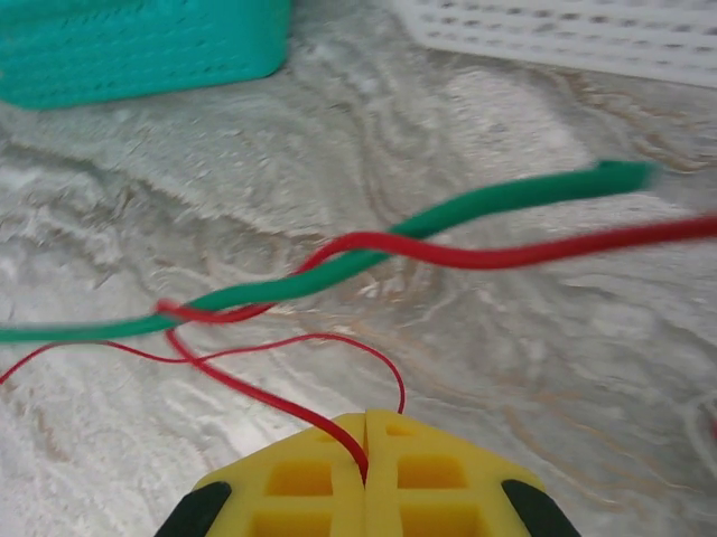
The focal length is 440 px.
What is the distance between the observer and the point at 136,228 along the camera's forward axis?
0.818ft

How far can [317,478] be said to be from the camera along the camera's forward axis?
0.238 ft

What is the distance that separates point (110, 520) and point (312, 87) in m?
0.24

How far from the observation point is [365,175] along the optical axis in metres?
0.23

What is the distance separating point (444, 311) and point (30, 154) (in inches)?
11.32

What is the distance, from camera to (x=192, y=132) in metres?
0.26

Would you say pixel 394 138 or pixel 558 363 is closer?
pixel 558 363

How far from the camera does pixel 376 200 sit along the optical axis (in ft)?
0.73

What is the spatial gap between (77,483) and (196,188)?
0.16 m

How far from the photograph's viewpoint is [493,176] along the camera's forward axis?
0.700ft

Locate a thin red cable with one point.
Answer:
(258, 392)

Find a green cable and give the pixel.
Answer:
(448, 217)

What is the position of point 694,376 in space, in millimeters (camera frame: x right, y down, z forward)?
(131, 42, 169)

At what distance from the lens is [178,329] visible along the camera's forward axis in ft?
0.73

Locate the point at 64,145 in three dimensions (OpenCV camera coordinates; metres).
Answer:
(-0.193, -0.080, 0.283)

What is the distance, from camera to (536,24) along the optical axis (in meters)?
0.19

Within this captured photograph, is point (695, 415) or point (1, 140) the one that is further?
point (1, 140)

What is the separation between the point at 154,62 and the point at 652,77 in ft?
0.83

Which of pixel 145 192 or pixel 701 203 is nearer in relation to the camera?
pixel 701 203
